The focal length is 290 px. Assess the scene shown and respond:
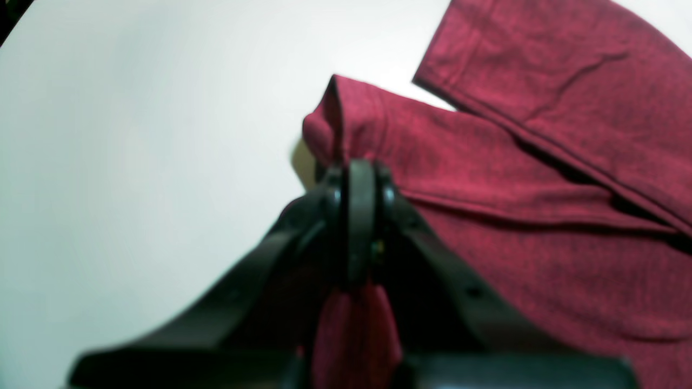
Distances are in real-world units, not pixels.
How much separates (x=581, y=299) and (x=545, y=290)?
0.060 ft

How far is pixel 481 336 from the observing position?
0.164ft

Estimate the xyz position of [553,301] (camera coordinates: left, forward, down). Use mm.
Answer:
(-90, 130, 47)

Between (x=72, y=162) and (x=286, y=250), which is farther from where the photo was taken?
(x=72, y=162)

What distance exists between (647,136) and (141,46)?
281 mm

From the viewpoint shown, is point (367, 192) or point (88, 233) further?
point (88, 233)

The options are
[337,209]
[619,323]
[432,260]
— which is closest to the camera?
[432,260]

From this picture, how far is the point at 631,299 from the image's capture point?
0.135m

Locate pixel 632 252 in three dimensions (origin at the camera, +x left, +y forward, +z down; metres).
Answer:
(-0.135, 0.139, 0.026)

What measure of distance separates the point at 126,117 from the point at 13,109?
0.213 feet

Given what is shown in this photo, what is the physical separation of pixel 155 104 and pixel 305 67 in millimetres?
82

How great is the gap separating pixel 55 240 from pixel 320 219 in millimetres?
139

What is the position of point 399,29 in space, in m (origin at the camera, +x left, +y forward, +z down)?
(-0.027, 0.167, -0.096)

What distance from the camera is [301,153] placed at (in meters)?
0.148

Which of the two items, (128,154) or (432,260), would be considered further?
(128,154)

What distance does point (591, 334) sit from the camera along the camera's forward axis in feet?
0.422

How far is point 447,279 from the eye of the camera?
2.56 inches

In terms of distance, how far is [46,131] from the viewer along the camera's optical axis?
15.0 cm

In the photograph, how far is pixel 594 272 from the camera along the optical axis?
0.137m

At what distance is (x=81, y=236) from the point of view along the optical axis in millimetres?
137

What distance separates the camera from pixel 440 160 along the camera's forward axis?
5.57 inches

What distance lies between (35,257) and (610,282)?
0.886ft

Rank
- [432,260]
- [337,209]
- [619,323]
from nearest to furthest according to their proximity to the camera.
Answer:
[432,260], [337,209], [619,323]
